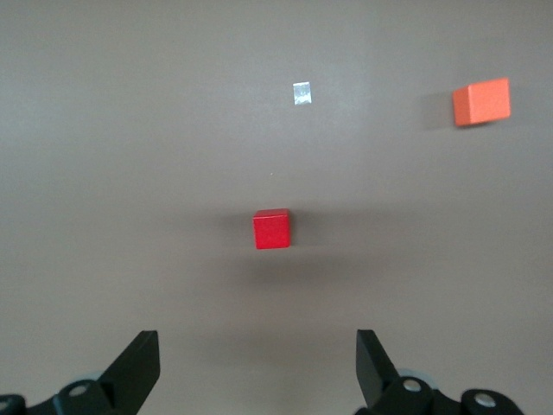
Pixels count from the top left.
Find the left/right offset of the block at [480, 103] relative to the tips of the gripper.
a: right by 11 in b: left by 11 in
a
In the wrist-mounted camera's frame, is an up or a down shift needed to point at the block at [480, 103]?
a: up b: down
a
how far ahead of the gripper tips is the block at [480, 103] along its axis
a: 3 in b: 5 in c: 7 in d: 11 in
d
